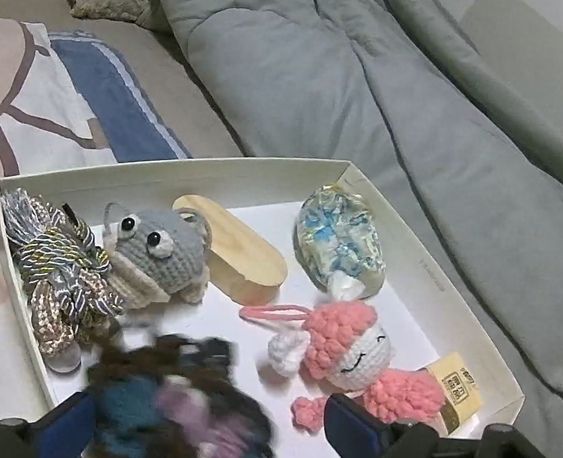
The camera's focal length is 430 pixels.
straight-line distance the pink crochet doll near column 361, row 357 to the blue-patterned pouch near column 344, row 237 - 12.1 cm
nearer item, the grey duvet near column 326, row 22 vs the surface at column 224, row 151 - the surface at column 224, row 151
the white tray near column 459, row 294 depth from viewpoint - 34.5 cm
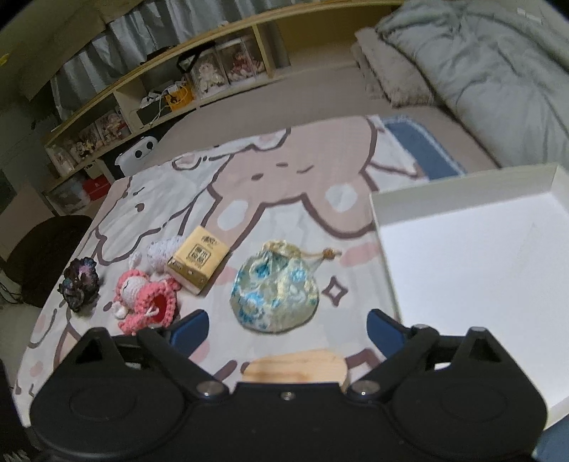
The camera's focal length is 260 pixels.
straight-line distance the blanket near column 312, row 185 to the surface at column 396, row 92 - 43.3 cm
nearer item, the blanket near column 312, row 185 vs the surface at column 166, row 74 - the blanket near column 312, row 185
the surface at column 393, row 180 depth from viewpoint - 35.0 cm
